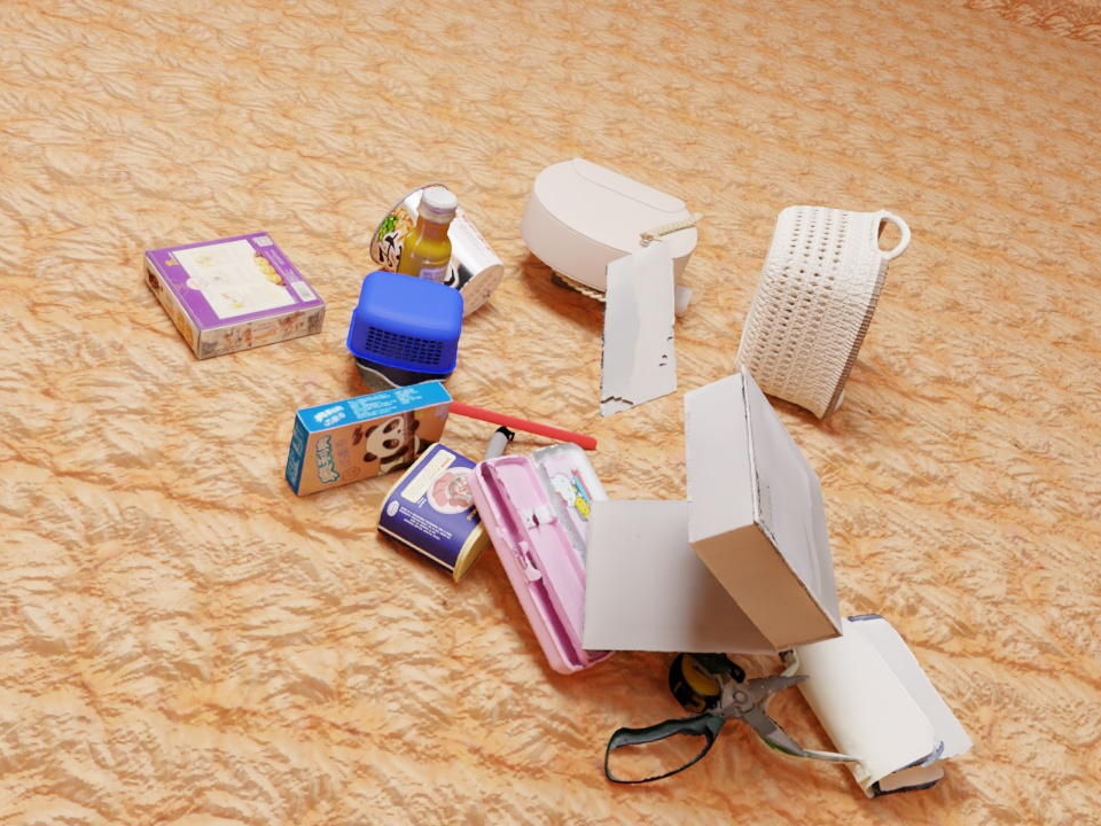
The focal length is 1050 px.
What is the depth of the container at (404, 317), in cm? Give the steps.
Edge pixels: (352, 312), (460, 336)
True size ≈ 11.3 cm
Apparent size = √((460 - 352)² + (336 - 312)²) = 111 px
Distance = focal length × true size / apparent size = 1050 × 11.3 / 111 = 106.9 cm
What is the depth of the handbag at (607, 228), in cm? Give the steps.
Edge pixels: (526, 206), (689, 260)
True size ≈ 21.1 cm
Apparent size = √((689 - 526)² + (260 - 206)²) = 172 px
Distance = focal length × true size / apparent size = 1050 × 21.1 / 172 = 128.8 cm
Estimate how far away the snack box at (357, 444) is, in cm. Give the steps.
Edge pixels: (288, 455), (447, 419)
True size ≈ 15.5 cm
Apparent size = √((447 - 288)² + (455 - 419)²) = 163 px
Distance = focal length × true size / apparent size = 1050 × 15.5 / 163 = 99.8 cm
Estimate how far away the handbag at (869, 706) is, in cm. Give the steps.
Edge pixels: (841, 620), (942, 775)
True size ≈ 16.1 cm
Apparent size = √((942 - 841)² + (775 - 620)²) = 185 px
Distance = focal length × true size / apparent size = 1050 × 16.1 / 185 = 91.4 cm
